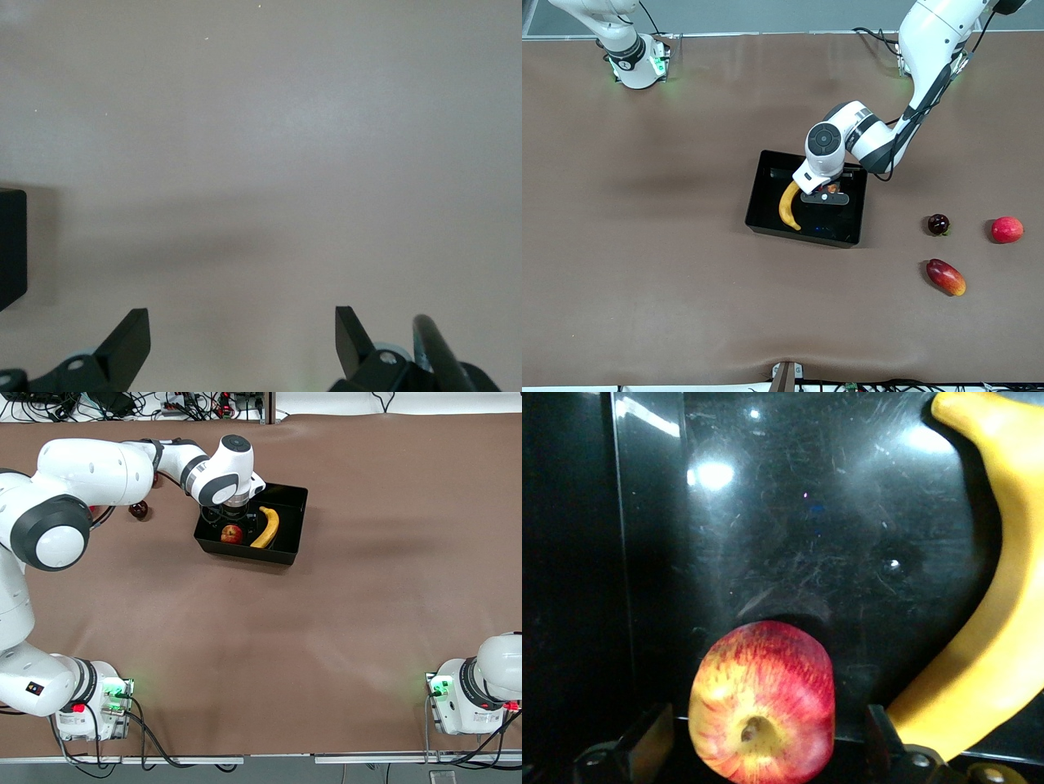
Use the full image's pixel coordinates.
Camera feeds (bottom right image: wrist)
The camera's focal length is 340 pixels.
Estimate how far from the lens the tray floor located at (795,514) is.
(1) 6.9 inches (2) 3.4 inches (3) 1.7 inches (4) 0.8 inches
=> 1
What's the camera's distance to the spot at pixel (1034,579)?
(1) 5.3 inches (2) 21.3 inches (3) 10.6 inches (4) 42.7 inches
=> 1
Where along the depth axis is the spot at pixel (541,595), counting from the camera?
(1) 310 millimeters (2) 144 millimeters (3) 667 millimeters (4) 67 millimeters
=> 2
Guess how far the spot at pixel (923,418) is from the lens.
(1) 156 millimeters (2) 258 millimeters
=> 1
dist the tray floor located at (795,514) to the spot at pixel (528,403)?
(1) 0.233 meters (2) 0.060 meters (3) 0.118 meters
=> 3
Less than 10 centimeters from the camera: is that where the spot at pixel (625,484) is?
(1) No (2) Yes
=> 1
